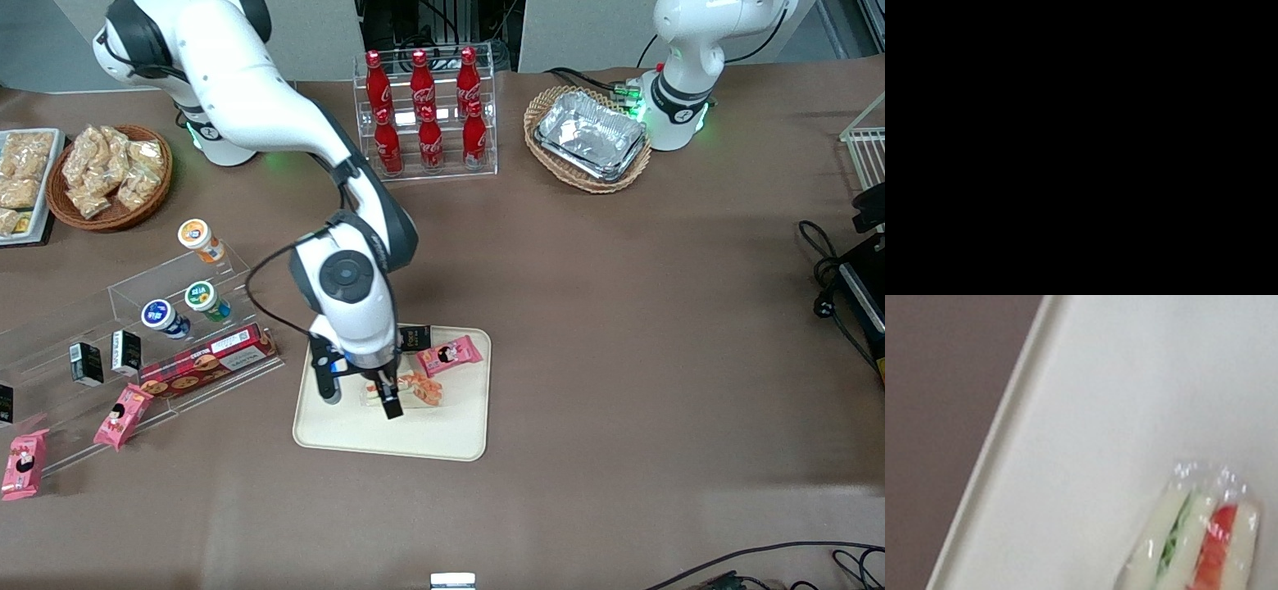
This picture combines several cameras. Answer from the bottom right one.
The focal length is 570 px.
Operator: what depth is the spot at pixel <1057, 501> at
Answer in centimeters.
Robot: It's 29.2 cm away.
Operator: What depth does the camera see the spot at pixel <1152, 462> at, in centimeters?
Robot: Depth: 28.2 cm.
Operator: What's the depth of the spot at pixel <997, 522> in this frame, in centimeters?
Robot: It's 30.0 cm away.
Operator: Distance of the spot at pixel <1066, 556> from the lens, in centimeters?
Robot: Approximately 29.1 cm.
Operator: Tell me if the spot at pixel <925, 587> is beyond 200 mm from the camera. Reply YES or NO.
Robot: YES.
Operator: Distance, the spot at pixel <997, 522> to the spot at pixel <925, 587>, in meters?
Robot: Approximately 0.057 m.
